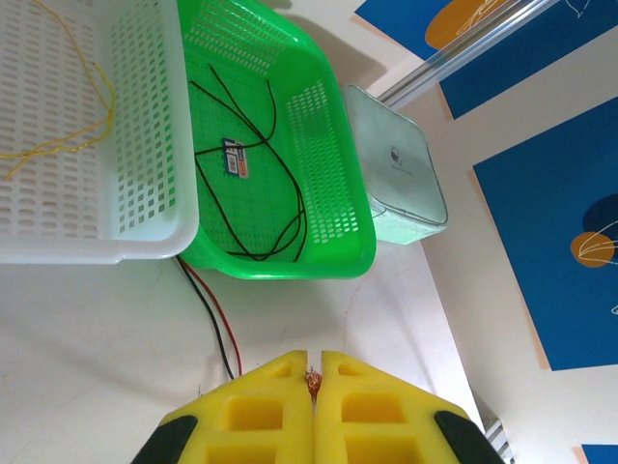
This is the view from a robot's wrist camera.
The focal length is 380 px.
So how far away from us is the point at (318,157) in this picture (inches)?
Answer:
21.6
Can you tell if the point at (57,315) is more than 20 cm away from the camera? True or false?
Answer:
true
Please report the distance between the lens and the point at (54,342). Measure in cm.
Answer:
29.8
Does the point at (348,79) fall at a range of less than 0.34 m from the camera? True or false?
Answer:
false
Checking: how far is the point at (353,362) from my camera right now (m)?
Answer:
0.084
